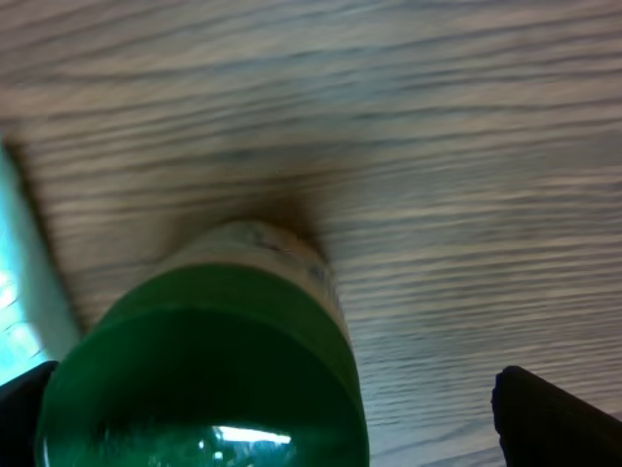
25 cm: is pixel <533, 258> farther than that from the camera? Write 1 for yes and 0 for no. 0
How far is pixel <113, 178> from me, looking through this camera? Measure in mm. It's 151 mm away.
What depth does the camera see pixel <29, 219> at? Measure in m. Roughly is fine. It's roughly 0.14 m from the lens.
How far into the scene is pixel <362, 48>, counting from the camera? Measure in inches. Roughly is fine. 6 in from the camera.
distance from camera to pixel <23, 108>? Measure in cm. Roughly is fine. Close to 15 cm.
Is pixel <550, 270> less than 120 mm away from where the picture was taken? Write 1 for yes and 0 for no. 0
